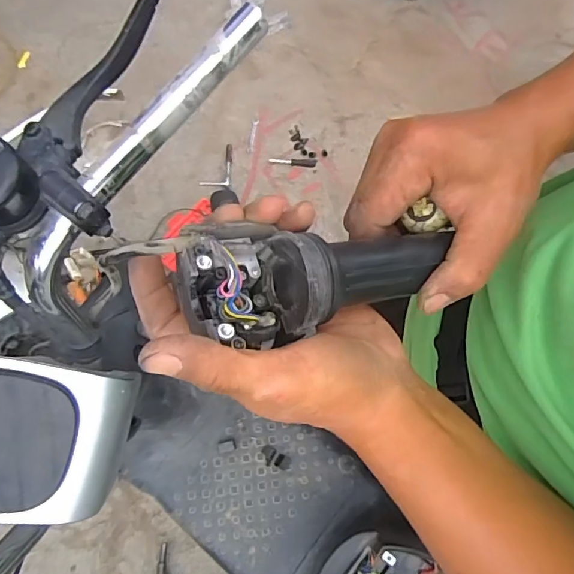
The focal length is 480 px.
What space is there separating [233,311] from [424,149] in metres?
0.126

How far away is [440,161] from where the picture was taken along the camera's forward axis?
25.1cm

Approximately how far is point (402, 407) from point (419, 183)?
0.380ft

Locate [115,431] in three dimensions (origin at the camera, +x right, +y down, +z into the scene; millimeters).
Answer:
(-132, 112, 359)

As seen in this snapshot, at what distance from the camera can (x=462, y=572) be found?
0.242m

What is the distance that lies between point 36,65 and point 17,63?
54mm

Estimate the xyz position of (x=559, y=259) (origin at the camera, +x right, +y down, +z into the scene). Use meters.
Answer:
(0.167, -0.016, 0.298)

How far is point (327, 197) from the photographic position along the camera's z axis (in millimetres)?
1453

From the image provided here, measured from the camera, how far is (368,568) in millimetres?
840

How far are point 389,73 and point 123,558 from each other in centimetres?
160.2

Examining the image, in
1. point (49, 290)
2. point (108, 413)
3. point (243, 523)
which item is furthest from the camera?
point (243, 523)

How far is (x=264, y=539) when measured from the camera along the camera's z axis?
2.869 ft

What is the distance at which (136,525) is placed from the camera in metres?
1.186

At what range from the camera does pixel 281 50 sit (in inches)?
62.48

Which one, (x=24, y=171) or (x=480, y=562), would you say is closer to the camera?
(x=480, y=562)

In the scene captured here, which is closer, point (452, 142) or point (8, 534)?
point (452, 142)

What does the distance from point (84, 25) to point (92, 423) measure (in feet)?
5.359

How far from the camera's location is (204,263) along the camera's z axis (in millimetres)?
223

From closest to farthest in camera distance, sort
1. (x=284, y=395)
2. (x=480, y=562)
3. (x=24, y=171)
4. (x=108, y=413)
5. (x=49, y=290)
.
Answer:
(x=284, y=395), (x=480, y=562), (x=24, y=171), (x=49, y=290), (x=108, y=413)

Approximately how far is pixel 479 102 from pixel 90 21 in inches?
50.39

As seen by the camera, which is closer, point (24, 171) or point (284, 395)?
point (284, 395)

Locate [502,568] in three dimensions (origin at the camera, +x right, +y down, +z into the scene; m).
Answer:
(0.109, 0.142, 0.233)

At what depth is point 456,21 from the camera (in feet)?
5.334
